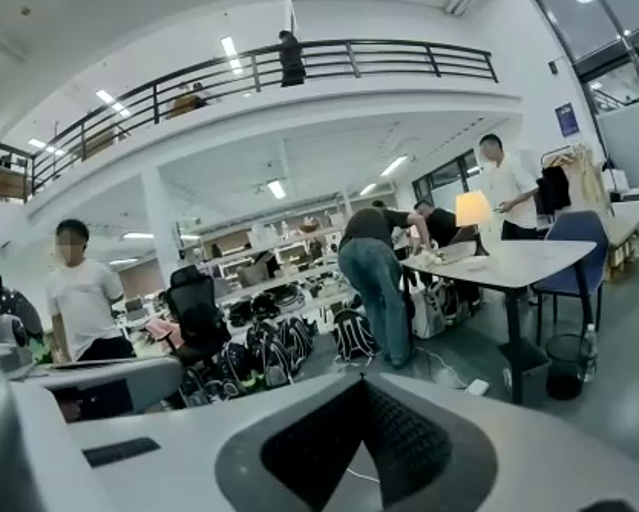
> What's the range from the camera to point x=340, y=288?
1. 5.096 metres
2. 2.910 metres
2
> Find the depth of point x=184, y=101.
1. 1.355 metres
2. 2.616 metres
2
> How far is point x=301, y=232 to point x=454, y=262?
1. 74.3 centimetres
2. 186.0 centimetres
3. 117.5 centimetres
2
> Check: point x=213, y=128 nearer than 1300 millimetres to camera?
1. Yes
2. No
2
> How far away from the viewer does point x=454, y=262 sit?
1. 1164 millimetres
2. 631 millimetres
1
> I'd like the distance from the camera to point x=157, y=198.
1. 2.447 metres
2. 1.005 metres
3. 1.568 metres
1
